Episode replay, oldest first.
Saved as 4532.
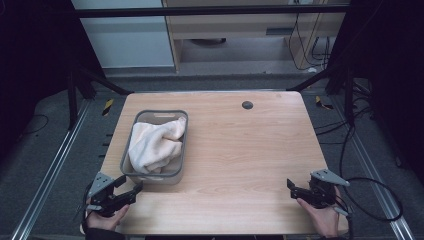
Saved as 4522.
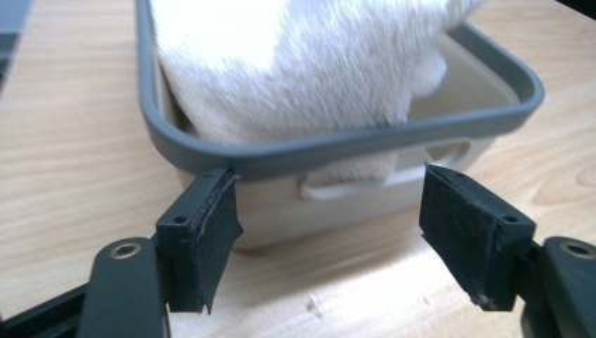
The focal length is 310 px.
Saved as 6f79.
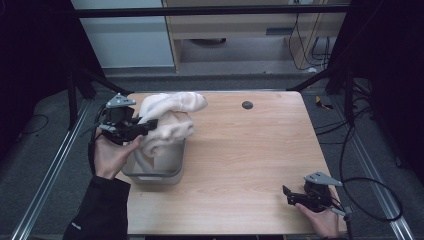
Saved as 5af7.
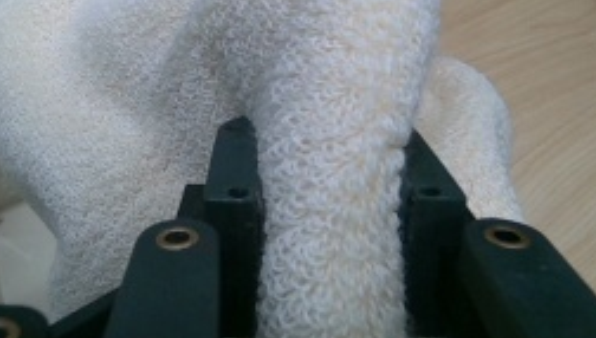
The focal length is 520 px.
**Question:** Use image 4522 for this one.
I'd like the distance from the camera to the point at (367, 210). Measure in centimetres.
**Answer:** 18.1 cm

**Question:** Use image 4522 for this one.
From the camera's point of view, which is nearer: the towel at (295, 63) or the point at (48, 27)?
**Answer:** the towel at (295, 63)

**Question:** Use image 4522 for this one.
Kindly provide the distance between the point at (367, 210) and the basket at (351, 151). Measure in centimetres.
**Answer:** 7.6 cm

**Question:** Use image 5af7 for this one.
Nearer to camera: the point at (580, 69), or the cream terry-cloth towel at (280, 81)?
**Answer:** the cream terry-cloth towel at (280, 81)

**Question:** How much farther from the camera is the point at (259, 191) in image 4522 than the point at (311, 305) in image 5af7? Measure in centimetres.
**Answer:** 4.8 cm

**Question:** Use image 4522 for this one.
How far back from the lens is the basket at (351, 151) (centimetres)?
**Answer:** 11.5 cm

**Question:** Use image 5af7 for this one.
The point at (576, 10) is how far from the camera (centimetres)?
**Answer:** 53.5 cm

